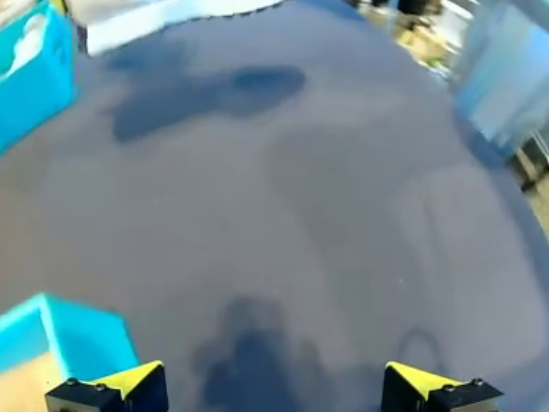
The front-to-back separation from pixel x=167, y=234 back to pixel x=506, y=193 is 2.2 inches.
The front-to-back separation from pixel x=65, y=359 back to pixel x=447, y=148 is 10.6 inches.
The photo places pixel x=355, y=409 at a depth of 10.6 inches.
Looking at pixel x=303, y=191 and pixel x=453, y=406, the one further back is pixel x=303, y=191.
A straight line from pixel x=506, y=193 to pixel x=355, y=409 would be 16.4 inches long.
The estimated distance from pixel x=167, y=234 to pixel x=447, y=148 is 17.1 inches.
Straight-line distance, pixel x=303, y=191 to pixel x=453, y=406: 13.1 inches.
